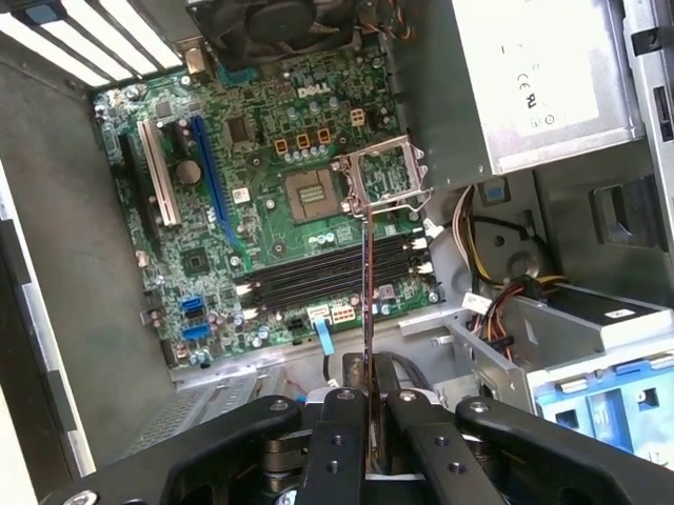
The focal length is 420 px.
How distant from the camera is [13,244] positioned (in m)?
0.198

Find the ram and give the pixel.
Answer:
(368,285)

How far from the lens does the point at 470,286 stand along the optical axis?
1.217 ft

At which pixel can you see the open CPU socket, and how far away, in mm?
(317, 195), 351 mm

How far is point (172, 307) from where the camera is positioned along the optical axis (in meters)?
0.355

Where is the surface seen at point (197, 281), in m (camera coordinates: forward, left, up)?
(0.355, 0.120, -0.021)

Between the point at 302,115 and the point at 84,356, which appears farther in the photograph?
the point at 302,115

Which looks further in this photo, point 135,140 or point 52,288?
point 135,140

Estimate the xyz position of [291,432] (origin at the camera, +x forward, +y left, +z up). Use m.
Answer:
(0.108, 0.012, -0.046)

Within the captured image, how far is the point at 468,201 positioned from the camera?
34.2 centimetres

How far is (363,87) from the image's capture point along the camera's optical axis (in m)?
0.345

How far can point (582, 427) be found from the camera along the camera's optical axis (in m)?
0.210

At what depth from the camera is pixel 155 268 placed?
35.3 centimetres

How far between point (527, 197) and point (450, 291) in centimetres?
10.8

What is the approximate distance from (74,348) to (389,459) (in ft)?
0.750

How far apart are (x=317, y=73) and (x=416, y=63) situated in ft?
0.298

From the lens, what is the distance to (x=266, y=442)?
10.3 centimetres

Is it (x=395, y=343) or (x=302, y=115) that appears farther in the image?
(x=395, y=343)

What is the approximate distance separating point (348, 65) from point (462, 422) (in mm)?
314
